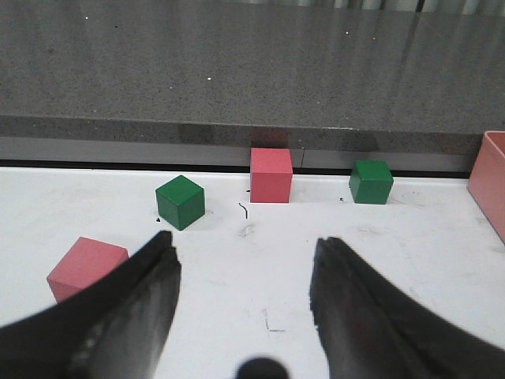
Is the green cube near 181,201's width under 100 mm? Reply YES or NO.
YES
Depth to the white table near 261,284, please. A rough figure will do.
roughly 477 mm
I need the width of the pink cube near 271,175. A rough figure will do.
roughly 60 mm
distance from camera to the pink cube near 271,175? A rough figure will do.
roughly 553 mm
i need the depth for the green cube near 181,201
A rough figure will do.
roughly 514 mm
